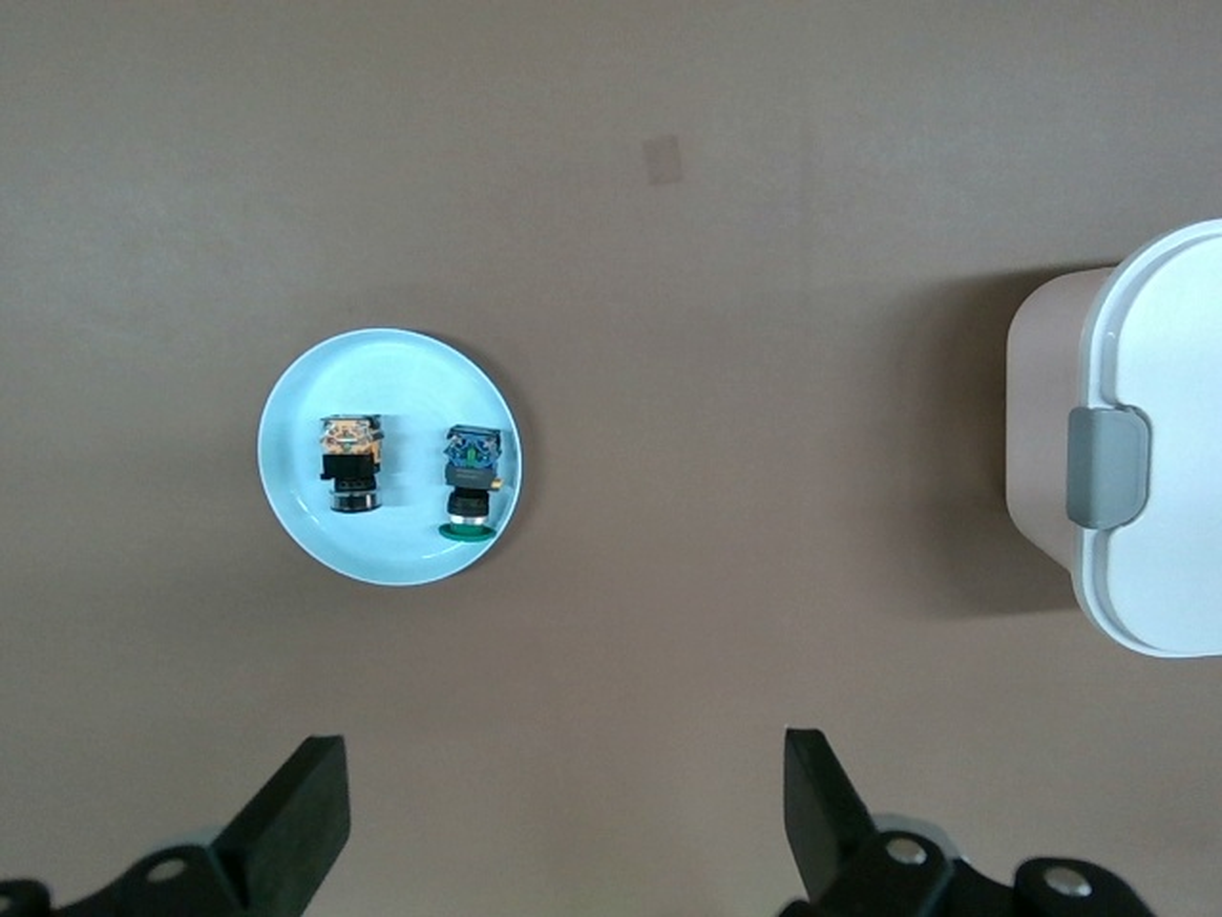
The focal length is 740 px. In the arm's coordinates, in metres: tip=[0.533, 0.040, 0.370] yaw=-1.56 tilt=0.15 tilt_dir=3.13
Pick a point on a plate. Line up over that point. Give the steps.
Plate: pixel (403, 545)
Spot straight below the gripper: (604, 429)
Gap right in the picture ≈ -0.150 m
Gap up in the picture ≈ -0.083 m
Picture right, in the arm's axes = (cos(yaw), sin(yaw)) = (cos(-1.56), sin(-1.56)) = (0.011, -1.000)
Picture up, in the arm's axes = (-sin(yaw), cos(yaw)) = (1.000, 0.011)
Move = gap right × picture right + gap up × picture up = -0.150 × (0.011, -1.000) + (-0.083) × (1.000, 0.011) = (-0.085, 0.149) m
Goal = tip + move = (0.533, 0.040) + (-0.085, 0.149) = (0.448, 0.189) m
Length of the move = √((-0.085)² + 0.149²) = 0.172 m
Lined up to begin with (within 0.02 m)? 0.172 ≥ 0.02, so no
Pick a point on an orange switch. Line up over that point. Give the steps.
Orange switch: pixel (350, 461)
Spot straight below the gripper: (604, 429)
Gap right in the picture ≈ -0.172 m
Gap up in the picture ≈ -0.012 m
Picture right, in the arm's axes = (cos(yaw), sin(yaw)) = (cos(-1.56), sin(-1.56)) = (0.011, -1.000)
Picture up, in the arm's axes = (-sin(yaw), cos(yaw)) = (1.000, 0.011)
Move = gap right × picture right + gap up × picture up = -0.172 × (0.011, -1.000) + (-0.012) × (1.000, 0.011) = (-0.014, 0.172) m
Goal = tip + move = (0.533, 0.040) + (-0.014, 0.172) = (0.519, 0.212) m
Length of the move = √((-0.014)² + 0.172²) = 0.173 m
Lined up to begin with (within 0.02 m)? 0.173 ≥ 0.02, so no
